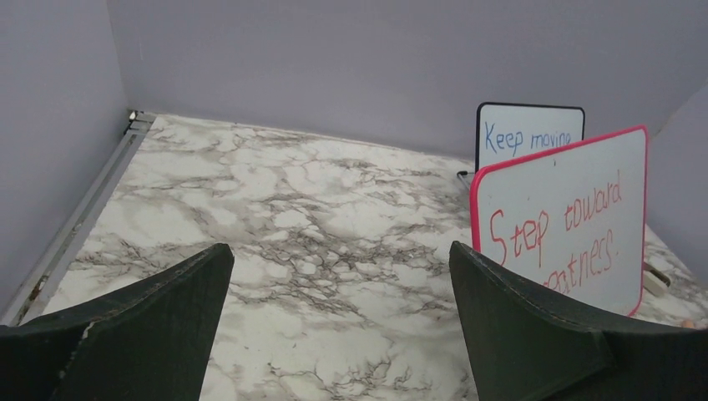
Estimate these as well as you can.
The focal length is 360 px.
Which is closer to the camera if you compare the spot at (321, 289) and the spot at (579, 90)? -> The spot at (321, 289)
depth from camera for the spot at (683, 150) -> Roughly 82.5 cm
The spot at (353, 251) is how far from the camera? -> Roughly 56.3 cm
